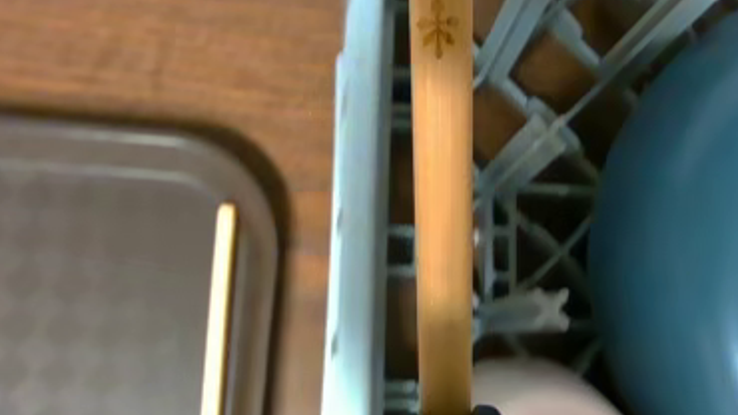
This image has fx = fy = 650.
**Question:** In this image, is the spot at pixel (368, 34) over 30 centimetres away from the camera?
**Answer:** Nope.

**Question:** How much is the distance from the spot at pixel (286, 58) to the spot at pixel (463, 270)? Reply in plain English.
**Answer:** They're about 22.8 centimetres apart.

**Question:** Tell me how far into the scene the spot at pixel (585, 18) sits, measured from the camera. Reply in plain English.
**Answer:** That's 28.5 centimetres.

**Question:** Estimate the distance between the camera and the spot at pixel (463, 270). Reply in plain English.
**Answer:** It's about 7.7 centimetres away.

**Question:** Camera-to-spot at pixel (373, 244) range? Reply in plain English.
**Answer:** The spot at pixel (373, 244) sits about 17.1 centimetres away.

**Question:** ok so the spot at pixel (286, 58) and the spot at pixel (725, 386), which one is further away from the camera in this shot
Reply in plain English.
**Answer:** The spot at pixel (286, 58) is the more distant one.

